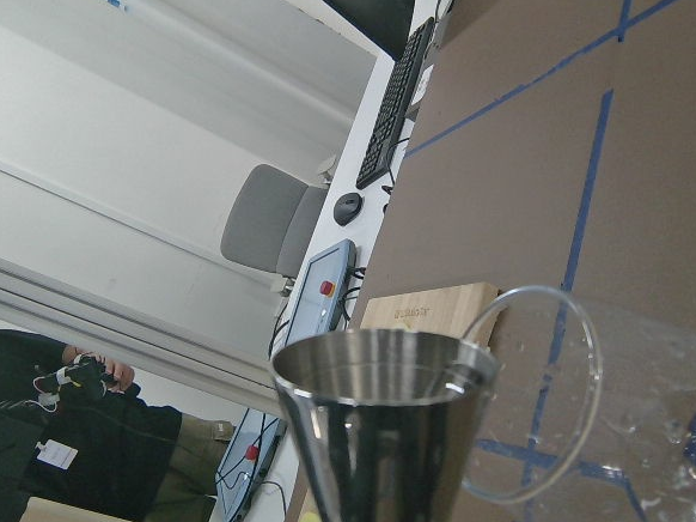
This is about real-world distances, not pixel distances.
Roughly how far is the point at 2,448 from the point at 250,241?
1.307m

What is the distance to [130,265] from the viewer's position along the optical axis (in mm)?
2512

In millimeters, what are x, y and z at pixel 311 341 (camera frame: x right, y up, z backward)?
(-14, -30, -209)

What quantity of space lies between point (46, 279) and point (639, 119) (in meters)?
0.614

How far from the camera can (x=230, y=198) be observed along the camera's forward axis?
2740 millimetres

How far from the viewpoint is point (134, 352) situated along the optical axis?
2.130 ft

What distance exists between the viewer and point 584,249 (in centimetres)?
44.5

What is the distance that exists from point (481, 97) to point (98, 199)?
2.190 m

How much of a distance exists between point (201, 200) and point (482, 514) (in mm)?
2446

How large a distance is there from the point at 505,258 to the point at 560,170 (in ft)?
0.307

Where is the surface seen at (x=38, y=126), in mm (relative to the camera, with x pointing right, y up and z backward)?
(-1368, 596, -2431)

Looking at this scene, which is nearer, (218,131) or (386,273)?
(386,273)

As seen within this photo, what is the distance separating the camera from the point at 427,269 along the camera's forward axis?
2.156ft

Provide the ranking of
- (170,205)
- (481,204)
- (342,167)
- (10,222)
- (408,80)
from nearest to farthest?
(481,204) → (408,80) → (342,167) → (10,222) → (170,205)

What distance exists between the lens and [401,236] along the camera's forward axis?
29.97 inches

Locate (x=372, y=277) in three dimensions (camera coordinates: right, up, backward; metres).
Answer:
(0.035, -0.023, -0.794)

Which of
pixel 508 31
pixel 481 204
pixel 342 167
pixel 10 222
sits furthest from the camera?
pixel 10 222

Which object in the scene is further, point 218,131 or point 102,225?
point 218,131

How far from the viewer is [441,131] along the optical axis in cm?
79.0

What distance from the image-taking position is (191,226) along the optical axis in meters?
2.642

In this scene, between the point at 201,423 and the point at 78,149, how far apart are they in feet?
4.854

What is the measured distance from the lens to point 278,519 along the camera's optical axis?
3.247 ft

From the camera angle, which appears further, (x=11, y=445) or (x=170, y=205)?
(x=170, y=205)
